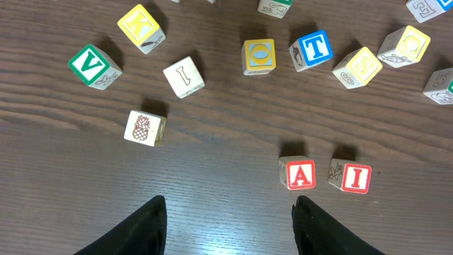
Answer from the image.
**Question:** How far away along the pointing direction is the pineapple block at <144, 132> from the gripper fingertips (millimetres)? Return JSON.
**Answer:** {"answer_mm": 129}

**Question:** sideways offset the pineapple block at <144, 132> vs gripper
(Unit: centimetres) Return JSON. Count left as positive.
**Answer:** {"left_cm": 8.2}

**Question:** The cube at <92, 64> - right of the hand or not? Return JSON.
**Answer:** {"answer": false}

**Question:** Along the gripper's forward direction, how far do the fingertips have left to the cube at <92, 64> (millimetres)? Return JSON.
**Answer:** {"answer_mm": 152}

